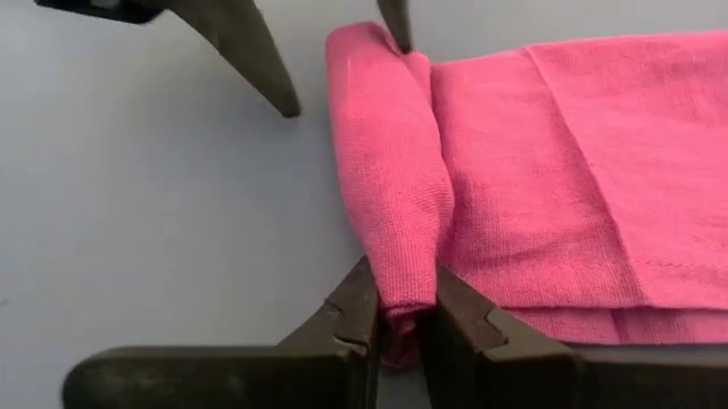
nearest pick (point 117,191, the short roll @ 393,170): the short roll @ 393,170
larger camera distance point 660,252 or point 141,118: point 141,118
point 503,188 depth from viewpoint: 11.1 cm
point 563,288 z distance from camera: 9.5 cm
point 148,209 depth: 13.9 cm
estimated depth of point 448,96: 13.4 cm
